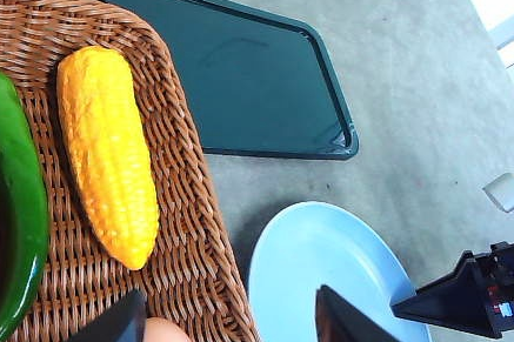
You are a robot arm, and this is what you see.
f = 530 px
the corn width - 5 centimeters
length of the corn - 14 centimeters
